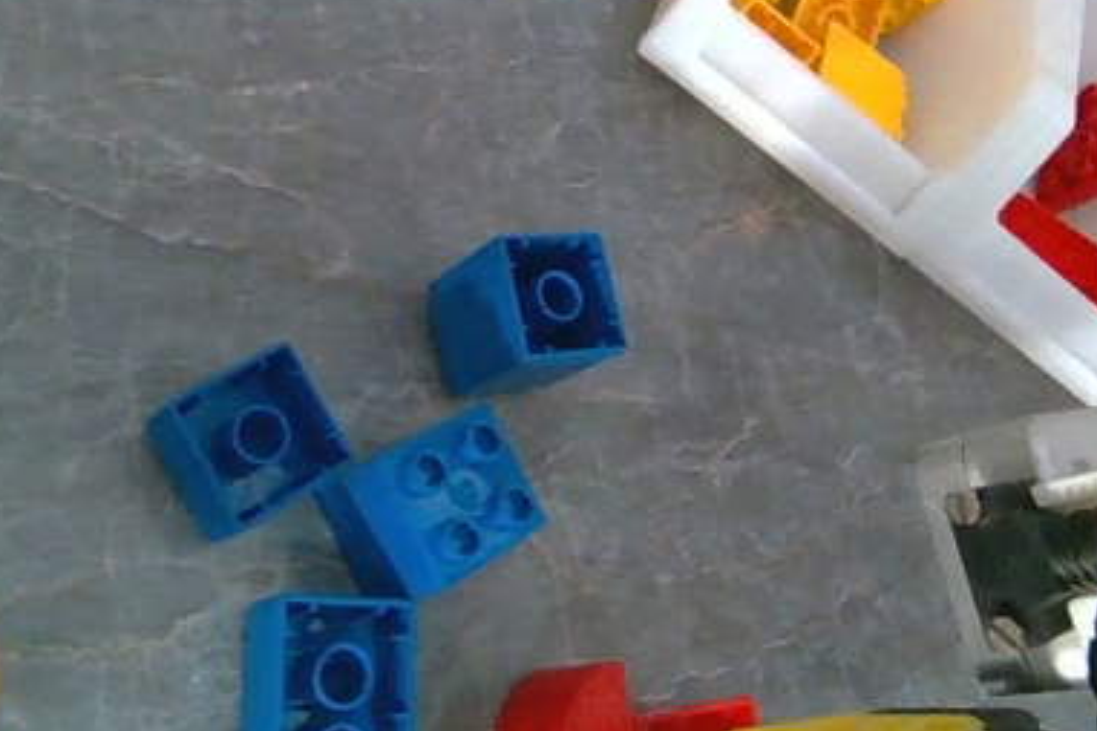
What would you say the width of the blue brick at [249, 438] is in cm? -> 3.5 cm
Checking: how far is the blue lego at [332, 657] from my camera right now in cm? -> 24.4 cm
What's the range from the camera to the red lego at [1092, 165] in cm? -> 46.4 cm
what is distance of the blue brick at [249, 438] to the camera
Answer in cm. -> 25.2 cm
